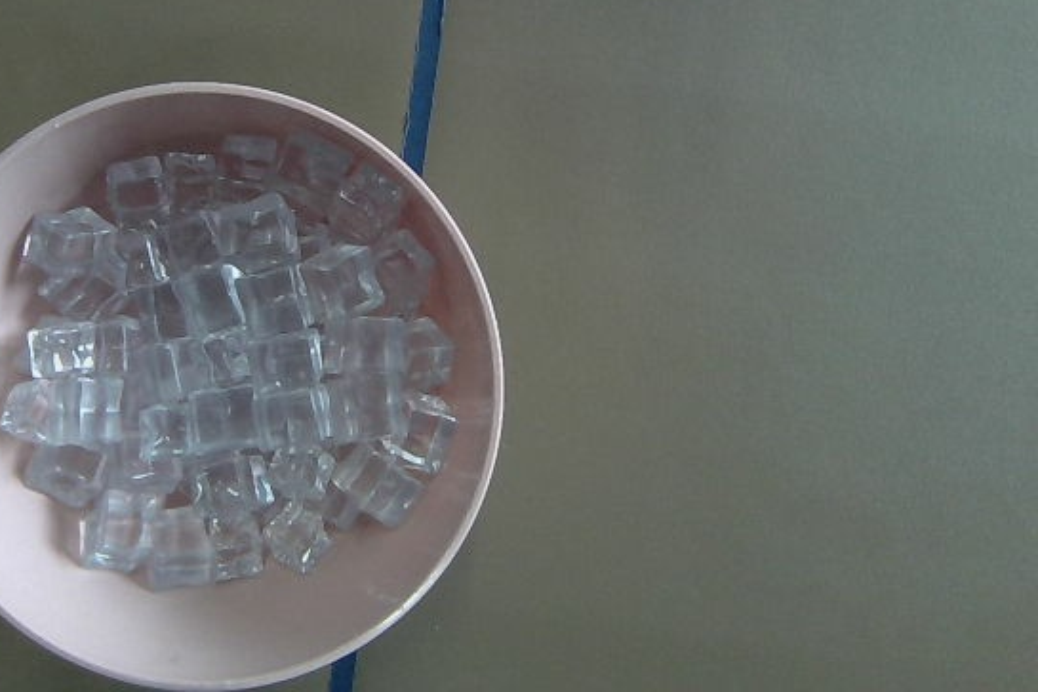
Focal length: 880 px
to get centred horizontally in the frame, the bowl near 273,626 needs to go right.
direction to move the bowl near 273,626 to reach the ice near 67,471, left or right: left
Toward the ice, the bowl near 273,626 must move in the image in this vertical direction: up.
